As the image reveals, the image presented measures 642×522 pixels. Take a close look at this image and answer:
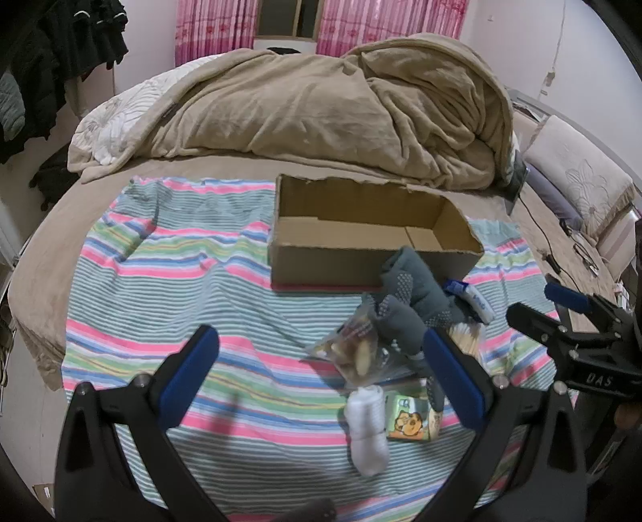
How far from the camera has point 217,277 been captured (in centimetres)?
22.8

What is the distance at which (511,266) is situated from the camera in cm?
36.1

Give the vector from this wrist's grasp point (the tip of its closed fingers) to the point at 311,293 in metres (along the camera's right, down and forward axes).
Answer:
(-0.008, 0.001, 0.132)

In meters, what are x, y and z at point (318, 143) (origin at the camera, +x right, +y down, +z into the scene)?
(-0.001, -0.242, 0.475)

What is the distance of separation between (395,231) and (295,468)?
1.053ft

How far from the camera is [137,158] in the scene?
44.2cm

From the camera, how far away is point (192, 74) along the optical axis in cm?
42.4

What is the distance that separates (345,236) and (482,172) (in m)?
0.517

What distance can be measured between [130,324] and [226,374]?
0.451 ft

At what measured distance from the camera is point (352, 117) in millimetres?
450

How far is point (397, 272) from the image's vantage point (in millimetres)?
209

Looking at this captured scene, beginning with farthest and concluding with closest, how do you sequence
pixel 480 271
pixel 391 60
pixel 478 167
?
pixel 478 167
pixel 391 60
pixel 480 271

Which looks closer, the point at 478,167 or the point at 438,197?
the point at 438,197

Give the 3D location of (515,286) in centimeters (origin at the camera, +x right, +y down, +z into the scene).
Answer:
(34.7, 4.7, 33.2)

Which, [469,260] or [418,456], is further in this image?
[469,260]

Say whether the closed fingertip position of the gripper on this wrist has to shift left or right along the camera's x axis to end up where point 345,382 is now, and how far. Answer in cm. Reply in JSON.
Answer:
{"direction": "right", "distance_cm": 2.6}

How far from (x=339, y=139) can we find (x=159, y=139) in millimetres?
406

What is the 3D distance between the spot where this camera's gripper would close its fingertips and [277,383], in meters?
0.111

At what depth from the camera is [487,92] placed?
38.7cm

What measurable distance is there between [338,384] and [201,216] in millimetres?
289

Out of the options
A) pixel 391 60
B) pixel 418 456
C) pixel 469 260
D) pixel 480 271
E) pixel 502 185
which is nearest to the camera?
pixel 418 456

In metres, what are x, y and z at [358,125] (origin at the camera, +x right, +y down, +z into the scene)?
(0.082, -0.281, 0.456)

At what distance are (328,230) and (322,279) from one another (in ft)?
0.305

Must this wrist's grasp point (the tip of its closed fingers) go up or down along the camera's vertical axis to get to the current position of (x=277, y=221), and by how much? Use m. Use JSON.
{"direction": "up", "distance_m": 0.072}

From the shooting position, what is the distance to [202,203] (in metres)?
0.337

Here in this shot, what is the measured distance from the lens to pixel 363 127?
18.04 inches
